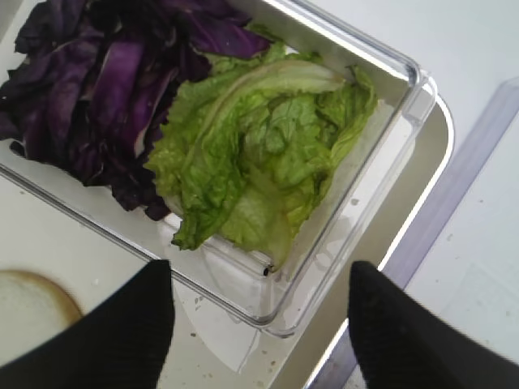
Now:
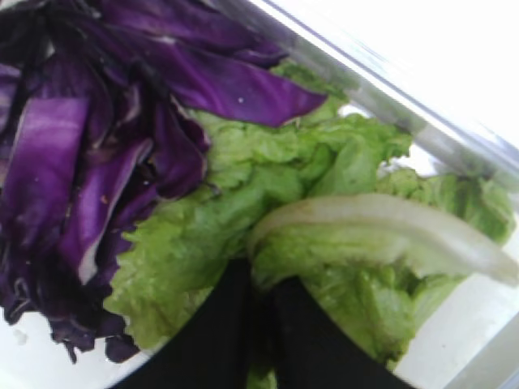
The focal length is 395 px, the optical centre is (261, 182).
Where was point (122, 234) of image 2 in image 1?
[160, 126]
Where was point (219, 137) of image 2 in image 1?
[216, 66]
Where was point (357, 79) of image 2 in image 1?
[287, 24]
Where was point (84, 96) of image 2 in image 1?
[141, 42]
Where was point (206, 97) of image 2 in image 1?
[208, 43]
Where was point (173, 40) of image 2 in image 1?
[191, 11]
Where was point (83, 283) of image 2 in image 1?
[136, 156]
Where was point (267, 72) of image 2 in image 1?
[241, 28]
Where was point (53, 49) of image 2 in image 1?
[121, 25]
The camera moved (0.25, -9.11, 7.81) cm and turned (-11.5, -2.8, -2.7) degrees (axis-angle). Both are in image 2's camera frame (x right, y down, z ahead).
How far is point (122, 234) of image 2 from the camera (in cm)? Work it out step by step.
In image 1: (160, 126)
Lens distortion: small
Corrected for the turn = (160, 126) rotated by (11.5, 2.8, 2.7) degrees = (181, 38)
Parallax in y = 38 − 234 = -196 px
Pixels from centre = 38 − 182 = -144 px
Depth = (focal length × move down − pixels from centre × move ahead) / parallax = (395 × (-9.11) − (-144) × 7.81) / (-196) = (-3598.45 − (-1124.64)) / (-196) = -2473.81 / (-196) = 12.6 cm
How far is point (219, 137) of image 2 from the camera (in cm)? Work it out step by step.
In image 1: (216, 66)
Lens distortion: small
Corrected for the turn = (216, 66) rotated by (11.5, 2.8, 2.7) degrees = (240, -28)
Parallax in y = -28 − 137 = -165 px
Pixels from centre = -28 − 182 = -210 px
Depth = (focal length × move down − pixels from centre × move ahead) / parallax = (395 × (-9.11) − (-210) × 7.81) / (-165) = (-3598.45 − (-1640.1)) / (-165) = -1958.35 / (-165) = 11.9 cm
